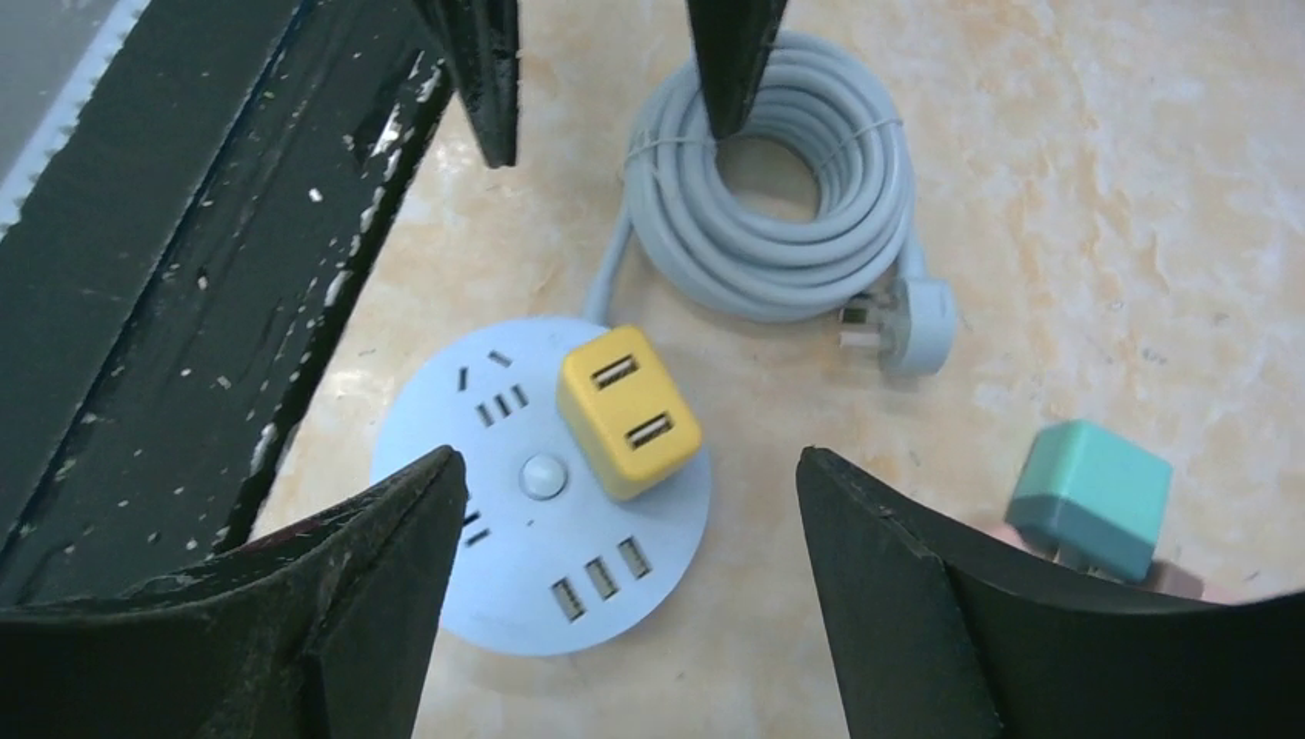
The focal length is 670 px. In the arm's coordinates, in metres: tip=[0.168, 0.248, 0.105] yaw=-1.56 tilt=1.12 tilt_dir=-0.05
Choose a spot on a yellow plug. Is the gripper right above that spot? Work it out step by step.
Yellow plug: pixel (627, 414)
Where the gripper would land: (627, 474)
Error right in the image: about 0.000 m
Error up in the image: about 0.015 m
Image right, in the arm's axes = (cos(yaw), sin(yaw)) = (cos(-1.56), sin(-1.56)) = (0.011, -1.000)
Image up, in the arm's axes = (-sin(yaw), cos(yaw)) = (1.000, 0.011)
Move = error right * image right + error up * image up = 0.000 * (0.011, -1.000) + 0.015 * (1.000, 0.011) = (0.015, 0.000) m
New position = tip + move = (0.168, 0.248) + (0.015, 0.000) = (0.183, 0.248) m
Distance to move = sqrt(0.015^2 + 0.000^2) = 0.015 m
Lined up (within 0.02 m)? 0.015 < 0.02, so yes
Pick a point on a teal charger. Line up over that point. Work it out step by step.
Teal charger: pixel (1085, 511)
Where the gripper would land: (627, 474)
Error right in the image: about 0.162 m
Error up in the image: about -0.007 m
Image right, in the arm's axes = (cos(yaw), sin(yaw)) = (cos(-1.56), sin(-1.56)) = (0.011, -1.000)
Image up, in the arm's axes = (-sin(yaw), cos(yaw)) = (1.000, 0.011)
Move = error right * image right + error up * image up = 0.162 * (0.011, -1.000) + (-0.007) * (1.000, 0.011) = (-0.005, -0.162) m
New position = tip + move = (0.168, 0.248) + (-0.005, -0.162) = (0.163, 0.086) m
Distance to move = sqrt((-0.005)^2 + (-0.162)^2) = 0.162 m
Lined up before moving (within 0.02 m)? 0.162 >= 0.02, so no
